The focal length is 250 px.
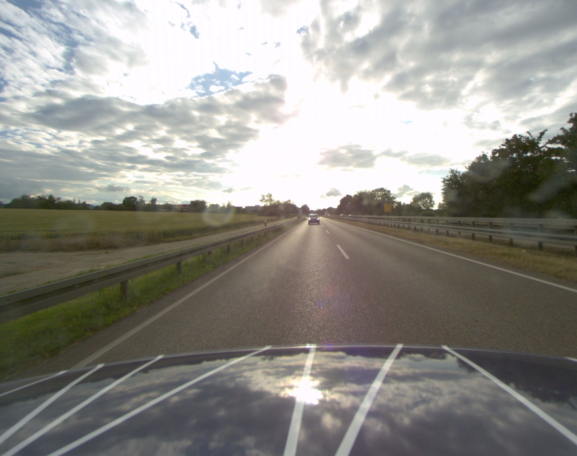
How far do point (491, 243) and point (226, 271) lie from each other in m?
11.9

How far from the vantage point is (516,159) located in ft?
74.1

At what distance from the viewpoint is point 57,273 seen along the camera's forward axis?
1228cm

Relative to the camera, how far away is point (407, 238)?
14.1 metres

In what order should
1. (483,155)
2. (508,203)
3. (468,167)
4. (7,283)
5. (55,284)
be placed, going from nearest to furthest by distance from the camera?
(55,284), (7,283), (508,203), (483,155), (468,167)

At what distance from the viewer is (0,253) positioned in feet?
56.9

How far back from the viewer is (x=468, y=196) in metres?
30.9

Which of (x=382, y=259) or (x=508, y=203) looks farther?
(x=508, y=203)

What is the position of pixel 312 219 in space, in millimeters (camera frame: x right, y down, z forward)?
(4031, -1381, 40049)

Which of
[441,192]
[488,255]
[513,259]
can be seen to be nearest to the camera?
[513,259]

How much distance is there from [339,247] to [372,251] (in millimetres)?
2011

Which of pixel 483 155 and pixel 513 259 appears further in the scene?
pixel 483 155

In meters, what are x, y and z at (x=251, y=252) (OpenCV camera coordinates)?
(-1.65, 1.11, 12.03)

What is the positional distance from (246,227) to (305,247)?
30.8 meters

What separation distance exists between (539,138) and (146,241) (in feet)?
124

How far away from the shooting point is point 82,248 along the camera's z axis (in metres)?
17.9

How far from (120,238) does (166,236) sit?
3654mm

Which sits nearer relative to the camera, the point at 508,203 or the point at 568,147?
the point at 568,147

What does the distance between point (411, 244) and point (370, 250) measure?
2570 mm

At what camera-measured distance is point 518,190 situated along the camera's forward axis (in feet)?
76.4

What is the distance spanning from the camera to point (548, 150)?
21.9 metres

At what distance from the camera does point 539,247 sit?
335 inches

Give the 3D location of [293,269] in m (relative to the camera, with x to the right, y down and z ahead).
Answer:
(0.21, 1.26, 7.93)
